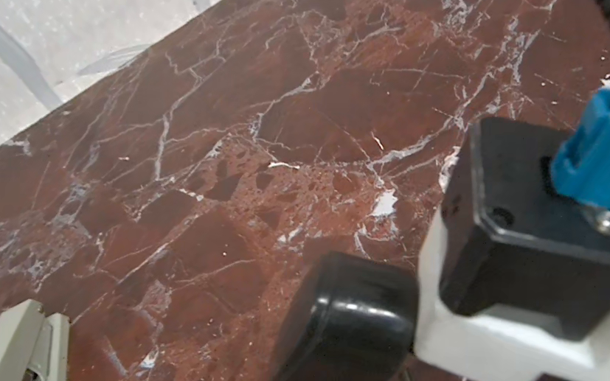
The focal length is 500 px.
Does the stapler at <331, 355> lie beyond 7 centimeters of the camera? yes
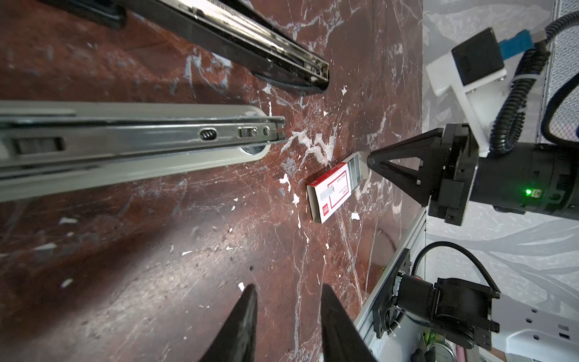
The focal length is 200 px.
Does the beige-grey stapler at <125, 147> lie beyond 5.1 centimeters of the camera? yes
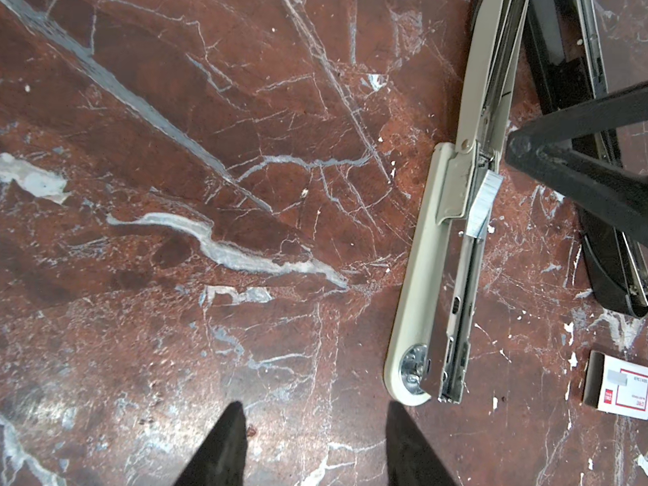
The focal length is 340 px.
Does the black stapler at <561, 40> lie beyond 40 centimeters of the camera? no
